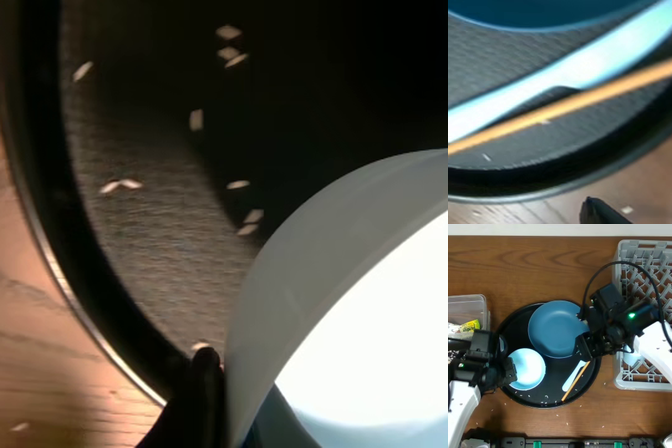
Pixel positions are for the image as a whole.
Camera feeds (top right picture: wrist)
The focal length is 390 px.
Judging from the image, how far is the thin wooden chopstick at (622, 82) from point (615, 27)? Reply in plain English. Approximately 1.2 inches.
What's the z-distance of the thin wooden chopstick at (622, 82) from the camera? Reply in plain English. It's 8.5 inches away.
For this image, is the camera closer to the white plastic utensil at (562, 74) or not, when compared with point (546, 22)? no
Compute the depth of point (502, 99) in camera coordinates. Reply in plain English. Roughly 9.6 inches.
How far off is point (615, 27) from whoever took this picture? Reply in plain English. Maybe 8.7 inches.
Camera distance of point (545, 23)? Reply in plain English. That's 7.1 inches.
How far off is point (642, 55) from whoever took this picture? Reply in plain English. 8.8 inches from the camera.
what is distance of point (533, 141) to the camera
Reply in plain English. It's about 10.0 inches away.
